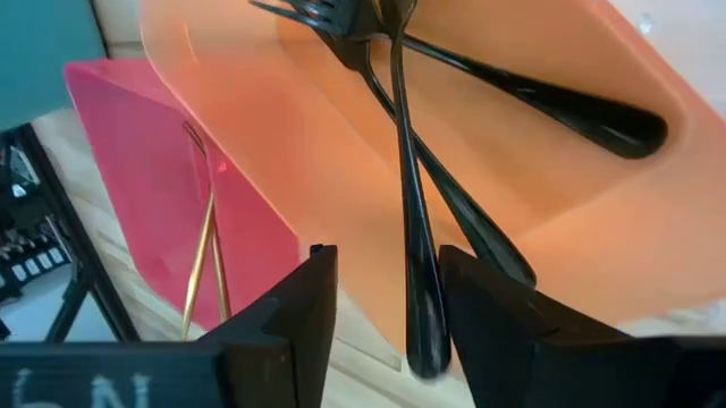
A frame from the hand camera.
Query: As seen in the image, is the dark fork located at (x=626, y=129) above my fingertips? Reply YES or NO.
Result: YES
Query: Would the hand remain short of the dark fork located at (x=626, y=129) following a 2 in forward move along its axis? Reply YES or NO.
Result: NO
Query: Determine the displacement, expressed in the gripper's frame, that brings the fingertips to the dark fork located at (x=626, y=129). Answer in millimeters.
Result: Right 83 mm, up 34 mm, forward 33 mm
